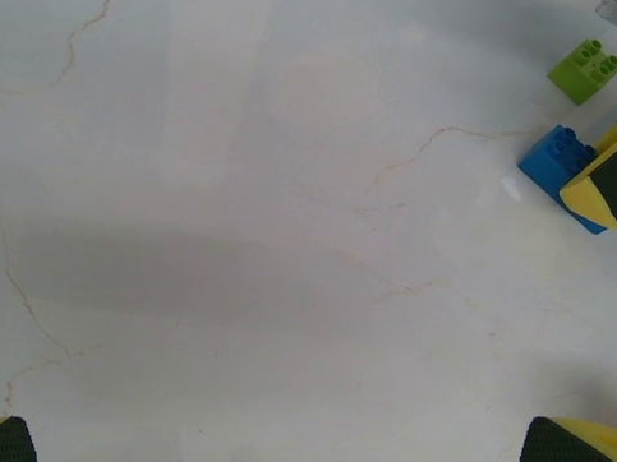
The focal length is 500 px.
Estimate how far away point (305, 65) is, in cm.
30.4
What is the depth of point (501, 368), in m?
0.259
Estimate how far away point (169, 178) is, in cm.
25.5
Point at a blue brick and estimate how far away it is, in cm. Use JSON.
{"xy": [558, 157], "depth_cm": 29.8}
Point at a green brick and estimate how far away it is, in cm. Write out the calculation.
Pixel: (584, 72)
Edge pixels: (563, 92), (603, 52)
Apparent size = sqrt((603 - 563)**2 + (92 - 52)**2) = 57 px
True size ~ 3.6 cm
Distance from the camera = focal length * true size / apparent size = 500 * 3.6 / 57 = 31.6 cm
